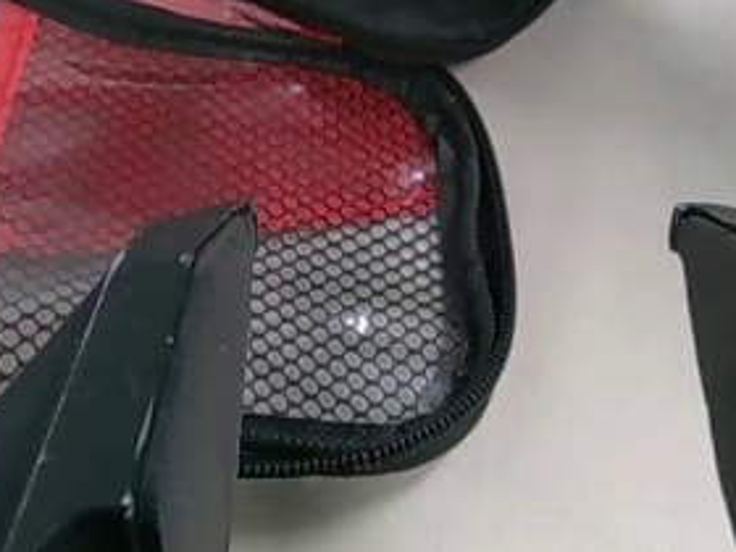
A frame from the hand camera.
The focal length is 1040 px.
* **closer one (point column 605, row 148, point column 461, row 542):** Point column 461, row 542.
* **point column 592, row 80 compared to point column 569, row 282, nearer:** Point column 569, row 282.
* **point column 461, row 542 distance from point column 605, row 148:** 116 millimetres.
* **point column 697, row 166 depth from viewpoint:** 269 millimetres.
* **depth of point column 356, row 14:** 273 millimetres.
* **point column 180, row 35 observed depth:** 265 millimetres.
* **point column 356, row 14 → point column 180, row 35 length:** 47 millimetres.
